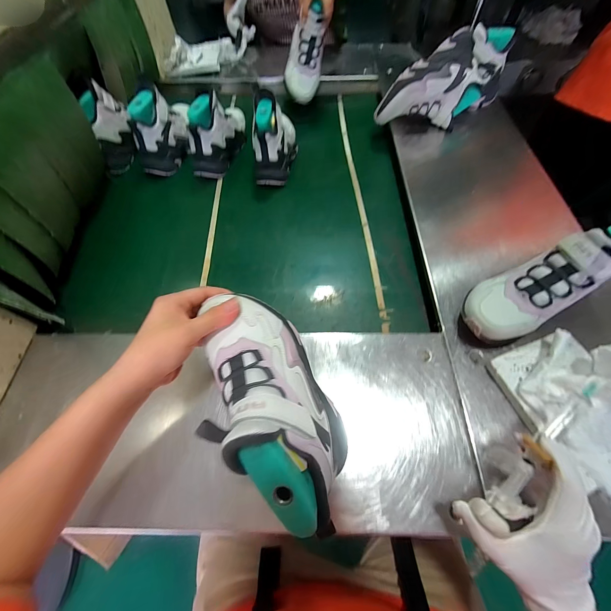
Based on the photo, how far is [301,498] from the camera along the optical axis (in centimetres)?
21.0

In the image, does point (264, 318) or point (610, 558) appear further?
point (610, 558)

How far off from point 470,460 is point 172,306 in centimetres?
38.3

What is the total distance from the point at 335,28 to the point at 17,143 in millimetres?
1052

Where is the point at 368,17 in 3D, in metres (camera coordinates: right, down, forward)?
(0.294, -1.355, 1.318)

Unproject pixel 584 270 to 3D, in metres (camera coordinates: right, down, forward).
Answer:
(0.327, -0.041, 0.328)

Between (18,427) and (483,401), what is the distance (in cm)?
59.8

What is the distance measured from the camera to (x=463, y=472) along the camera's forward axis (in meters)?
0.328

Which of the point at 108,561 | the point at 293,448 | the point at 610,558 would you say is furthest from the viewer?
the point at 610,558

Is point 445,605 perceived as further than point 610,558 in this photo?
No

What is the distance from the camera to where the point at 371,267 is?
0.516m

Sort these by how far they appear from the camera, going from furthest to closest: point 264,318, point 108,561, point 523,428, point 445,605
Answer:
point 108,561 → point 445,605 → point 523,428 → point 264,318

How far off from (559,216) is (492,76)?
1.244 feet

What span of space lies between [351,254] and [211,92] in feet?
1.426

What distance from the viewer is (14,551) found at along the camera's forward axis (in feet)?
0.709

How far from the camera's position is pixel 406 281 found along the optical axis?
49.9 centimetres

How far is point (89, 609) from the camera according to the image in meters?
0.769

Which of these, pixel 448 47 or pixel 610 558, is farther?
pixel 610 558

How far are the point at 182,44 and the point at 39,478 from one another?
1.040 meters

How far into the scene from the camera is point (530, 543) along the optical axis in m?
0.242

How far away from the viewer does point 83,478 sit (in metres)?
0.251

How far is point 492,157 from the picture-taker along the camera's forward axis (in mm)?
704

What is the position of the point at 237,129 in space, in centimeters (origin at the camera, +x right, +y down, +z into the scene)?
(-16.1, -41.7, 66.3)
